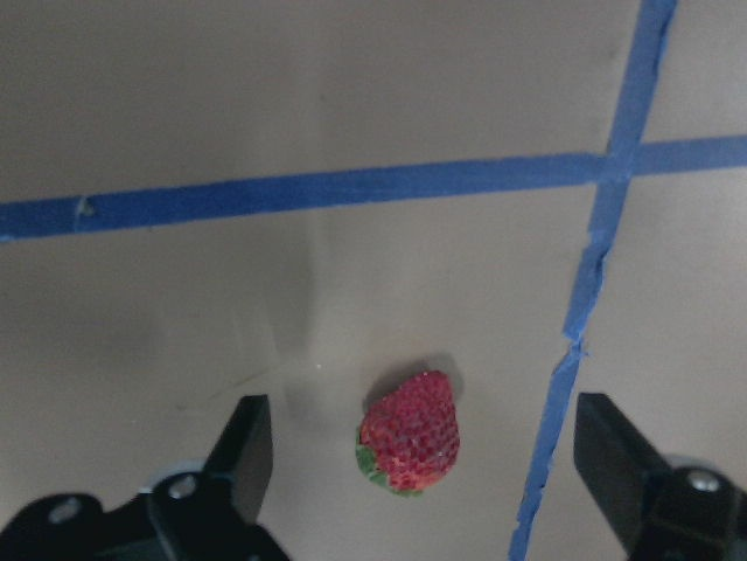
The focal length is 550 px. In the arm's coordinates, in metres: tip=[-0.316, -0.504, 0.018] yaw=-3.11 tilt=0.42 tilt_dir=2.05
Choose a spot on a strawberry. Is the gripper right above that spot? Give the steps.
Strawberry: at (409, 435)
Going straight down, the gripper lands at: (412, 384)
Error right in the image ≈ -0.003 m
Error up in the image ≈ -0.008 m
Image right, in the arm's axes = (cos(yaw), sin(yaw)) = (cos(-3.11), sin(-3.11)) = (-1.000, -0.032)
Image up, in the arm's axes = (-sin(yaw), cos(yaw)) = (0.032, -1.000)
Move = error right × image right + error up × image up = -0.003 × (-1.000, -0.032) + (-0.008) × (0.032, -1.000) = (0.003, 0.008) m
New position = tip + move = (-0.316, -0.504) + (0.003, 0.008) = (-0.313, -0.496) m
Length of the move = √(0.003² + 0.008²) = 0.009 m
Lined up (within 0.02 m)? 0.009 < 0.02, so yes
